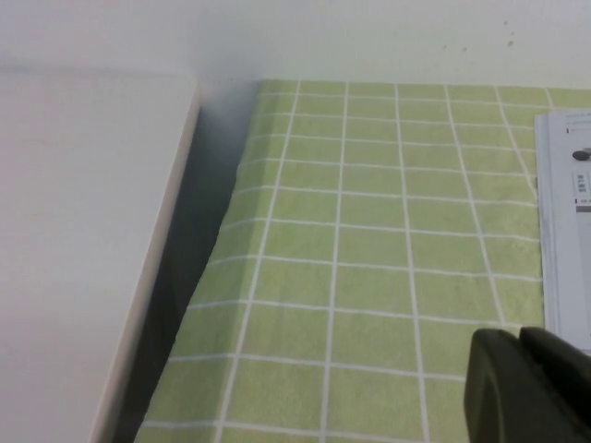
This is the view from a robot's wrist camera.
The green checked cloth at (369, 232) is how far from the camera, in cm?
About 39.8 centimetres.
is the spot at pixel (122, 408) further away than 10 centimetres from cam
Yes.
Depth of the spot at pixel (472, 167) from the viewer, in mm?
About 461 millimetres.
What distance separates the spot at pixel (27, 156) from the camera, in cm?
About 47.9 centimetres.
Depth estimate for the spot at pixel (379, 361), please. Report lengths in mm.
About 310 millimetres.
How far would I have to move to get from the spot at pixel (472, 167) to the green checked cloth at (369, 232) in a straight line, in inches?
About 4.9 inches.
